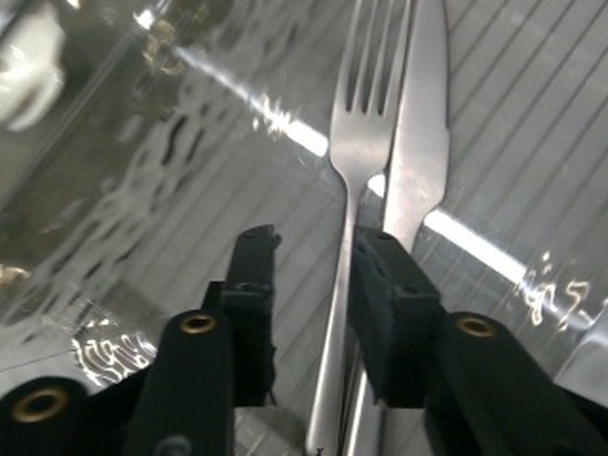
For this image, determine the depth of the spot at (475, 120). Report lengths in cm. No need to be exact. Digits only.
16

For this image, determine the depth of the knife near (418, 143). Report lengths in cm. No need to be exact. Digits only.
16

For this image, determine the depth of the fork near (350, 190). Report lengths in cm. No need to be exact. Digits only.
16

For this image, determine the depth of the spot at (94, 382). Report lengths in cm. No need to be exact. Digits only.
15

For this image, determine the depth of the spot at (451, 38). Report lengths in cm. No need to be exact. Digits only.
16

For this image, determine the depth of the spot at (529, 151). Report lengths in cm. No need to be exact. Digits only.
16

